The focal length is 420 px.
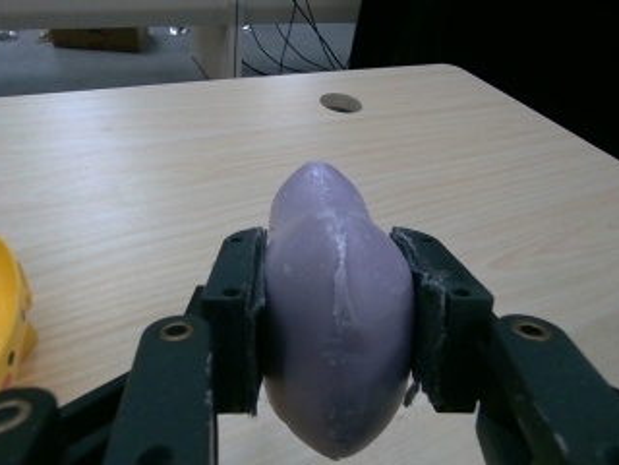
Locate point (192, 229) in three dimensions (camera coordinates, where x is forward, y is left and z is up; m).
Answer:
(0.303, 0.085, 0.002)

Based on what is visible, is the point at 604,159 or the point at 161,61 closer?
the point at 604,159

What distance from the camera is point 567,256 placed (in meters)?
0.348

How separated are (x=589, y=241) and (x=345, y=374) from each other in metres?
0.380

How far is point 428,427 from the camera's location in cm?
22.1

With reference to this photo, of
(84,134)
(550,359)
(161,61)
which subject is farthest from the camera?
(161,61)

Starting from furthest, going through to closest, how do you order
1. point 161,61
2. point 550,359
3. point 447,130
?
point 161,61 > point 447,130 > point 550,359

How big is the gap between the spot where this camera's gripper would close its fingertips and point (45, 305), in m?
0.204

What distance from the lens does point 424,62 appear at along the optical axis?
4.947 feet

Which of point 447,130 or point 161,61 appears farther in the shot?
point 161,61

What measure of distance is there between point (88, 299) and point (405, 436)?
194 mm

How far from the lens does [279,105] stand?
0.476m

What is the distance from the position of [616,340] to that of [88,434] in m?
0.332

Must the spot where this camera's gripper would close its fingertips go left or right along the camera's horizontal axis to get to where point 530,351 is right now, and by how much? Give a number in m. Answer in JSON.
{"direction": "right", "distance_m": 0.028}

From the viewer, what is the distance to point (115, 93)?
0.441 m

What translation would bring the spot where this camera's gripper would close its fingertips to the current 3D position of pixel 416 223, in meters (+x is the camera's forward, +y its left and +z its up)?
(0.236, -0.083, 0.015)

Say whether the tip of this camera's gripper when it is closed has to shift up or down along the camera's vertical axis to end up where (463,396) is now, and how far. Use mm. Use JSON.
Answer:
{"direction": "down", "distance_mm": 22}

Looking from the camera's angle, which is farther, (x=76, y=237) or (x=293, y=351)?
(x=76, y=237)

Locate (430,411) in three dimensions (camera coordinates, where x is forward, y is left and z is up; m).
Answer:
(0.228, -0.065, -0.096)

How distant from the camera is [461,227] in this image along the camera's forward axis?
0.355 m

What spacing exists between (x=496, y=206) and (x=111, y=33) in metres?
2.793

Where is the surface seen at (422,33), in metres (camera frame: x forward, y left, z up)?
(1.445, -0.386, 0.678)

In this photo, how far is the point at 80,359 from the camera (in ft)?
0.708

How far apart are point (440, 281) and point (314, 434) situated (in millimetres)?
37

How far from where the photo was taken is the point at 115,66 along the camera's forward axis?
2.356m

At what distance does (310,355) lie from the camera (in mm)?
73

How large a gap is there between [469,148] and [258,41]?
2029 millimetres
